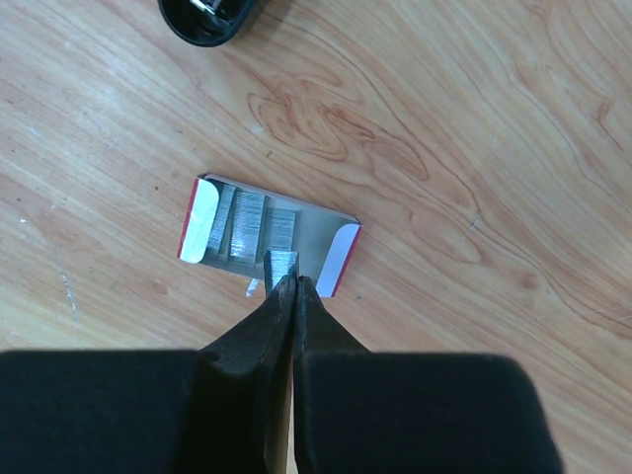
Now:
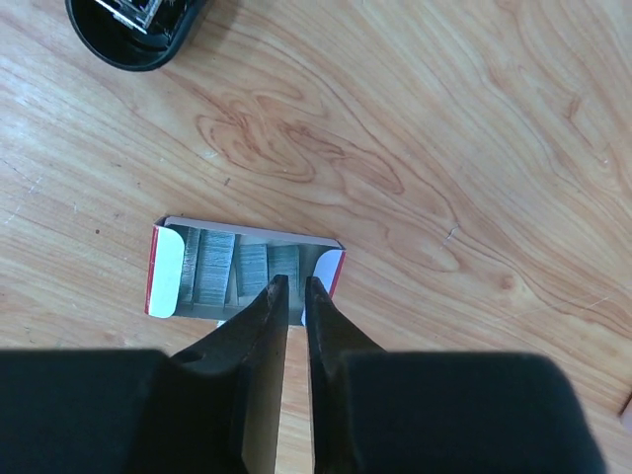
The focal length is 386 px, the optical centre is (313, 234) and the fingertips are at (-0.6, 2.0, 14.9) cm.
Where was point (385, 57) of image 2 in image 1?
[418, 52]
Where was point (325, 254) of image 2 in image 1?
[344, 227]
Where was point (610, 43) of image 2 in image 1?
out of view
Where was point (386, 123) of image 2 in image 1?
[415, 113]
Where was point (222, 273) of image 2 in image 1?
[253, 234]
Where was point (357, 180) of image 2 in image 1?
[386, 163]
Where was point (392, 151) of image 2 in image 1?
[420, 139]
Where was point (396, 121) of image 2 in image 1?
[425, 111]
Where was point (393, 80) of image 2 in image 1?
[424, 73]
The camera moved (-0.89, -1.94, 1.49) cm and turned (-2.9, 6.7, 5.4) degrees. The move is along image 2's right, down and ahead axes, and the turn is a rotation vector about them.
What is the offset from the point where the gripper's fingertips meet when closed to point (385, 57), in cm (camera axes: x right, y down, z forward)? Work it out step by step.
Same point in image 1: (418, 52)
Lens distortion: small
With the camera's turn undone = (418, 52) rotated by (2.9, -6.7, -5.4) degrees = (355, 25)
Shift in y = 25 - 57 = -32 px
Pixels from centre = 25 - 234 = -209 px
Depth = (focal length * move down - pixels from centre * move ahead) / shift = (386 * (-1.94) - (-209) * 1.49) / (-32) = (-748.84 - (-311.41)) / (-32) = -437.43 / (-32) = 13.7 cm
Right of the camera = (x - centre x) * depth / focal length = (385 - 313) * 13.7 / 386 = 2.6 cm
Down from the camera = (y - centre y) * depth / focal length = (57 - 234) * 13.7 / 386 = -6.3 cm
Offset = (right, down, depth) - fingertips = (2.6, -6.3, 13.7) - (-0.6, 2.0, 14.9) = (3.2, -8.3, -1.2) cm
If I closed now, would that point be between the fingertips? no
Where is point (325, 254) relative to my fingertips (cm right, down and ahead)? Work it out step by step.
Same point in image 1: (344, 227)
Lens distortion: small
With the camera's turn undone = (344, 227) rotated by (2.9, -6.7, -5.4) degrees = (297, 207)
Shift in y = 207 - 254 = -47 px
Pixels from centre = 207 - 234 = -27 px
Depth = (focal length * move down - pixels from centre * move ahead) / shift = (386 * (-1.94) - (-27) * 1.49) / (-47) = (-748.84 - (-40.23)) / (-47) = -708.61 / (-47) = 15.1 cm
Right of the camera = (x - centre x) * depth / focal length = (325 - 313) * 15.1 / 386 = 0.5 cm
Down from the camera = (y - centre y) * depth / focal length = (254 - 234) * 15.1 / 386 = 0.8 cm
Offset = (right, down, depth) - fingertips = (0.5, 0.8, 15.1) - (-0.6, 2.0, 14.9) = (1.1, -1.2, 0.2) cm
If I closed now, would that point be between the fingertips? maybe
